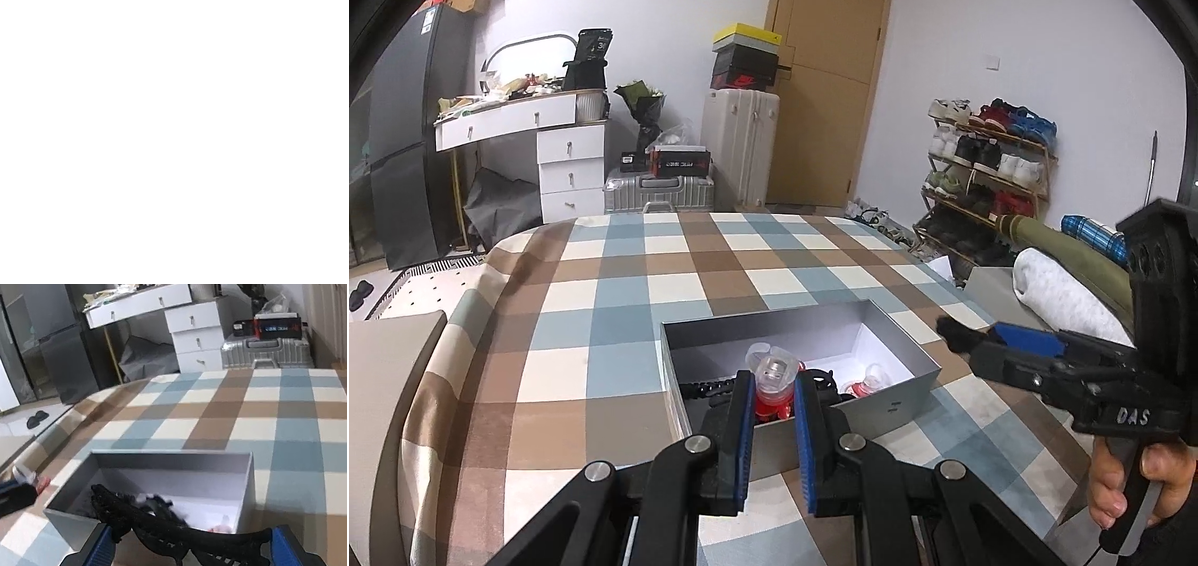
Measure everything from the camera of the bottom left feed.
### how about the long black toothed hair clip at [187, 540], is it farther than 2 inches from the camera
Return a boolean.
true

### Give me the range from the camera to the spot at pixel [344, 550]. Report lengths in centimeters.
about 17.1 centimeters

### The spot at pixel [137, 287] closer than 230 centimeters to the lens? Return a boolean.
true

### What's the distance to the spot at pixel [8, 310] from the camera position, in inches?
about 80.1 inches

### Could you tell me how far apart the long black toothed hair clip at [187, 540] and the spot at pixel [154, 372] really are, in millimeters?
about 1826 millimeters

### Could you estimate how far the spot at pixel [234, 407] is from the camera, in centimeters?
about 44.4 centimeters

